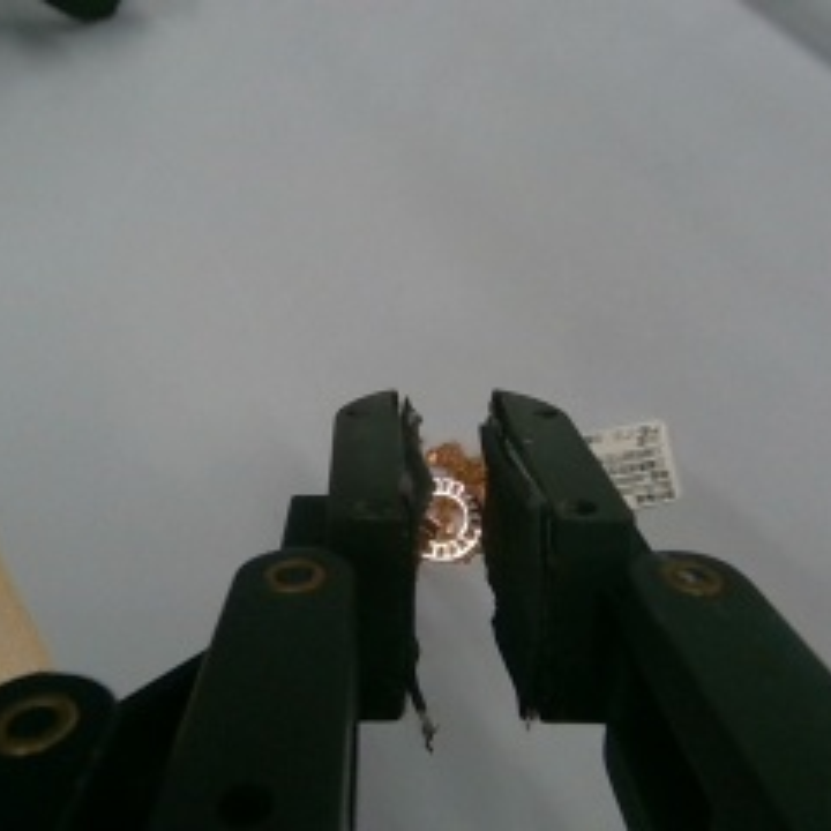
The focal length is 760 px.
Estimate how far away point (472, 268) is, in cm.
15.9
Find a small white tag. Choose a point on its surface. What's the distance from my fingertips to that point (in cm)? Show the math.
Where the fingertips would meet: at (442, 458), depth ≈ 11.2 cm
Small white tag: at (638, 462), depth ≈ 13.9 cm
Forward = object depth - fingertip depth = 13.9 - 11.2 = 2.7 cm
Right of the fingertips ≈ 3.8 cm
Down from the fingertips ≈ 0.2 cm
Distance = √(forward² + right² + down²) = √(2.7² + 3.8² + 0.2²) = 4.7 cm
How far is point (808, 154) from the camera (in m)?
0.162
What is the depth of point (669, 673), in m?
0.061
